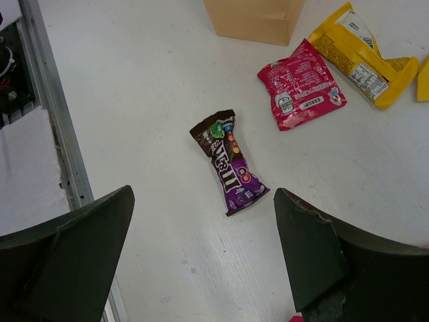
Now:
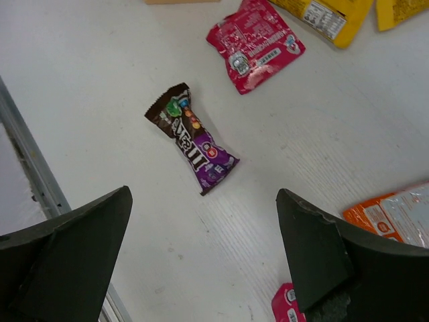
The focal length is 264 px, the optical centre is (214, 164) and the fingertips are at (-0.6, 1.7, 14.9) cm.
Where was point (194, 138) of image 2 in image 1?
[232, 161]
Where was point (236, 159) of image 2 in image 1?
[267, 189]
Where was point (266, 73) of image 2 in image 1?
[307, 116]
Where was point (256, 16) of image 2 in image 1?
[307, 65]
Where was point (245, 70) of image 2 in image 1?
[288, 109]
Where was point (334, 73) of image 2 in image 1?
[370, 129]
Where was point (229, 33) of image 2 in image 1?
[280, 75]
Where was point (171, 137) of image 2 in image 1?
[208, 155]
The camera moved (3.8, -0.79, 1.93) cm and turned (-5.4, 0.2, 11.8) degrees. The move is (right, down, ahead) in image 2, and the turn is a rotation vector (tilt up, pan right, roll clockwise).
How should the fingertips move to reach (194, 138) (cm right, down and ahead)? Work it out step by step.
Same point in image 1: (232, 161)
Lens distortion: small
Without the rotation = (232, 161) rotated by (5.4, -0.2, -11.8) degrees = (228, 133)
Disparity in x = 228 - 194 = 34 px
Pixels from centre = 228 - 214 = 14 px
Depth = (focal length · move right - pixels from centre · move ahead) / disparity = (264 · 3.8 - 14 · 1.93) / 34 = (1003.2 - 27.02) / 34 = 976.18 / 34 = 28.7 cm
Right of the camera = (x - centre x) · depth / focal length = (194 - 214) · 28.7 / 264 = -2.2 cm
Down from the camera = (y - centre y) · depth / focal length = (138 - 164) · 28.7 / 264 = -2.8 cm
Offset = (right, down, depth) - fingertips = (-2.2, -2.8, 28.7) - (-0.6, 1.7, 14.9) = (-1.6, -4.5, 13.8) cm
Between the fingers? no
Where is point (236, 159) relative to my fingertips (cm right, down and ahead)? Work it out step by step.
Same point in image 1: (267, 189)
Lens distortion: small
Without the rotation = (267, 189) rotated by (5.4, -0.2, -11.8) degrees = (267, 153)
Disparity in x = 267 - 236 = 31 px
Pixels from centre = 267 - 214 = 53 px
Depth = (focal length · move right - pixels from centre · move ahead) / disparity = (264 · 3.8 - 53 · 1.93) / 31 = (1003.2 - 102.29) / 31 = 900.91 / 31 = 29.1 cm
Right of the camera = (x - centre x) · depth / focal length = (236 - 214) · 29.1 / 264 = 2.4 cm
Down from the camera = (y - centre y) · depth / focal length = (159 - 164) · 29.1 / 264 = -0.6 cm
Offset = (right, down, depth) - fingertips = (2.4, -0.6, 29.1) - (-0.6, 1.7, 14.9) = (3.0, -2.3, 14.2) cm
Between the fingers? no
